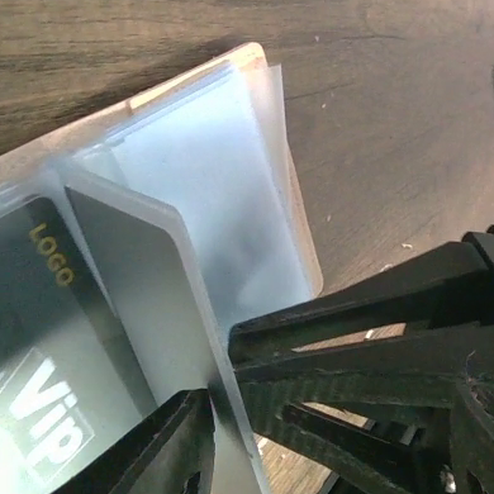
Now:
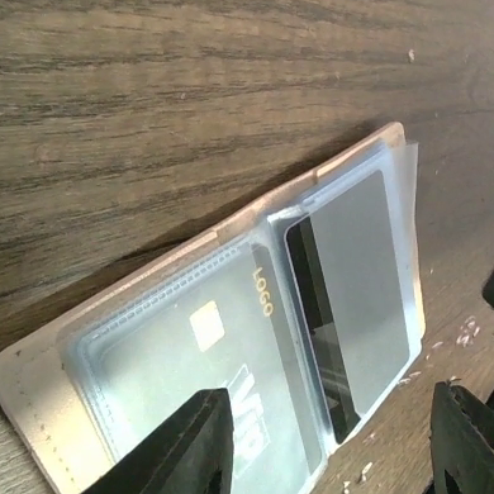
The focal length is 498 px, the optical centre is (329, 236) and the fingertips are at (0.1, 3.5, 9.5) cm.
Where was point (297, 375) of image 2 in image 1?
[127, 353]
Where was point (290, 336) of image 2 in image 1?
[108, 307]
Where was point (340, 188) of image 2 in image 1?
[165, 123]
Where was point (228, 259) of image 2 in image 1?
out of view
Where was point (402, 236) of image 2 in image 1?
[271, 179]
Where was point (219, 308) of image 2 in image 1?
out of view
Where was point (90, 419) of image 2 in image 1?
out of view
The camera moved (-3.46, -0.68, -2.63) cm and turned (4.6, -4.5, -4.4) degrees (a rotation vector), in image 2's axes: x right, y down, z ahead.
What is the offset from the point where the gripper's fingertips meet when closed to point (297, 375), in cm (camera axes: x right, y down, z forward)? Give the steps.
In image 1: (127, 353)
Lens distortion: small
Without the rotation = (127, 353) rotated by (-4.6, 4.5, 4.4) degrees = (158, 378)
Disparity in x = 158 - 297 = -139 px
Pixels from centre = 158 - 329 = -171 px
Depth = (focal length * move right - pixels from centre * move ahead) / disparity = (498 * (-3.46) - (-171) * (-2.63)) / (-139) = (-1723.08 - 449.73) / (-139) = -2172.81 / (-139) = 15.6 cm
Right of the camera = (x - centre x) * depth / focal length = (297 - 329) * 15.6 / 498 = -1.0 cm
Down from the camera = (y - centre y) * depth / focal length = (375 - 236) * 15.6 / 498 = 4.4 cm
From the fingertips = (right, down, depth) - fingertips = (-1.0, 4.4, 15.6) - (0.1, 3.5, 9.5) = (-1.1, 0.9, 6.1) cm
Would the fingertips close on that exact spot? no
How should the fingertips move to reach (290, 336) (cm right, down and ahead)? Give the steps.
In image 1: (108, 307)
Lens distortion: small
Without the rotation = (108, 307) rotated by (-4.6, 4.5, 4.4) degrees = (145, 330)
Disparity in x = 145 - 290 = -145 px
Pixels from centre = 145 - 329 = -184 px
Depth = (focal length * move right - pixels from centre * move ahead) / disparity = (498 * (-3.46) - (-184) * (-2.63)) / (-145) = (-1723.08 - 483.92) / (-145) = -2207 / (-145) = 15.2 cm
Right of the camera = (x - centre x) * depth / focal length = (290 - 329) * 15.2 / 498 = -1.2 cm
Down from the camera = (y - centre y) * depth / focal length = (336 - 236) * 15.2 / 498 = 3.1 cm
From the fingertips = (right, down, depth) - fingertips = (-1.2, 3.1, 15.2) - (0.1, 3.5, 9.5) = (-1.3, -0.4, 5.7) cm
Would the fingertips close on that exact spot? no
